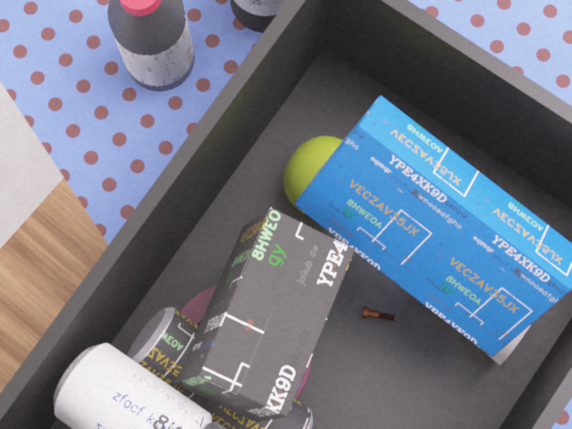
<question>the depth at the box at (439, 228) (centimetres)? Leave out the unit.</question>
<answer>87.2</answer>
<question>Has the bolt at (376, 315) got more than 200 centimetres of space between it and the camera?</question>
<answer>Nope.</answer>
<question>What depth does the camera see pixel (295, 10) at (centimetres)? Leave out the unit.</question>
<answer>88.7</answer>
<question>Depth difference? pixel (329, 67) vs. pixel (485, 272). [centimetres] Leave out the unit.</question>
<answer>17.7</answer>
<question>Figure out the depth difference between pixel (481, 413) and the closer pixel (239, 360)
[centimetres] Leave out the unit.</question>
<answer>15.1</answer>
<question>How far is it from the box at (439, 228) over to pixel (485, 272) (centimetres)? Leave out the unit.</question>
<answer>4.3</answer>
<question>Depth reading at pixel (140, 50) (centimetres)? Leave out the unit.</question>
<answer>95.5</answer>
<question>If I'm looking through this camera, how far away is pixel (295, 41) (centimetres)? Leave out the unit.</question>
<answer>94.2</answer>
